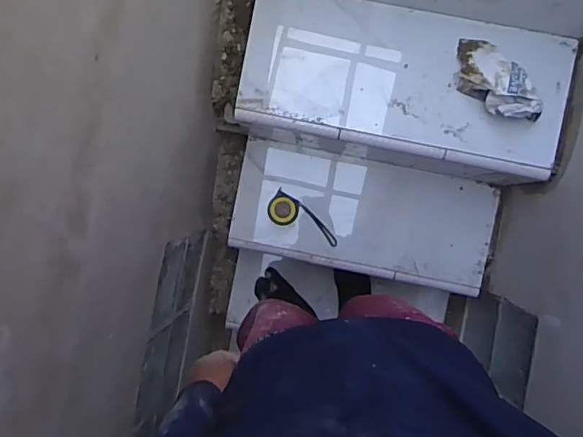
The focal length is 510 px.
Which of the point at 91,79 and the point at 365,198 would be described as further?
the point at 365,198

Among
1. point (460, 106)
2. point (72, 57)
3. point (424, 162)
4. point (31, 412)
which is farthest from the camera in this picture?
point (424, 162)

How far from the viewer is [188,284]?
4.029 feet

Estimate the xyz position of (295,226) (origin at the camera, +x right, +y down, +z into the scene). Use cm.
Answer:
(1.0, 1.7, 118.9)

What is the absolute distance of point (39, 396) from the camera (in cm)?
53.8

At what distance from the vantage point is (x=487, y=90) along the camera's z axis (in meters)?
0.87

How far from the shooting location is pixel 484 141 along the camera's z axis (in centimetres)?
92.1

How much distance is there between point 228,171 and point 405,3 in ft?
1.87

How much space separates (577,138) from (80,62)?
31.05 inches

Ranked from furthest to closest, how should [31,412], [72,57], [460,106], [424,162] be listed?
[424,162], [460,106], [31,412], [72,57]

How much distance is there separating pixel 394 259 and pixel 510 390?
14.13 inches

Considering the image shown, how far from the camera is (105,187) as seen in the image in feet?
1.96

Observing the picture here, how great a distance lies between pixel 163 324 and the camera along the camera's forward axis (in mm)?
1060

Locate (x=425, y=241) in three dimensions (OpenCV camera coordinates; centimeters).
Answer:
(30.4, 5.1, 116.2)

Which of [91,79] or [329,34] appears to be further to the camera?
[329,34]

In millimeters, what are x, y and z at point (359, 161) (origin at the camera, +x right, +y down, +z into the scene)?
(154, -130, 1170)

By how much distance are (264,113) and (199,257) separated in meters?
0.46

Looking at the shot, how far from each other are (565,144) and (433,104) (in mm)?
246

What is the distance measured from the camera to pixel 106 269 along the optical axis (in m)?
0.65

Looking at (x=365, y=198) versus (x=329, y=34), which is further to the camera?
(x=365, y=198)

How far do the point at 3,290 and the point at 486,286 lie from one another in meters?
0.99

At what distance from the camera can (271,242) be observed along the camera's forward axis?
3.908ft

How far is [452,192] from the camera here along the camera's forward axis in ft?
3.78
